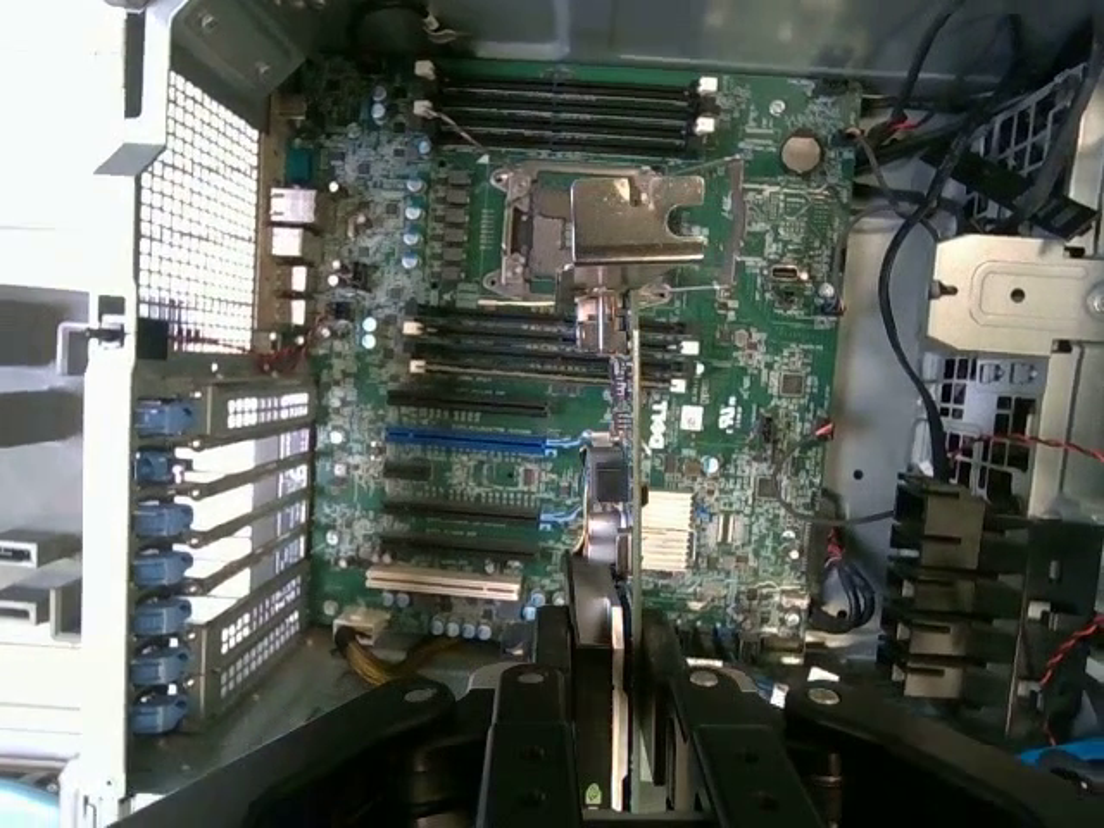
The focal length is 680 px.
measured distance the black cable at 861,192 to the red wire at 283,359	0.324 meters
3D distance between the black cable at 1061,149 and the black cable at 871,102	0.112 meters
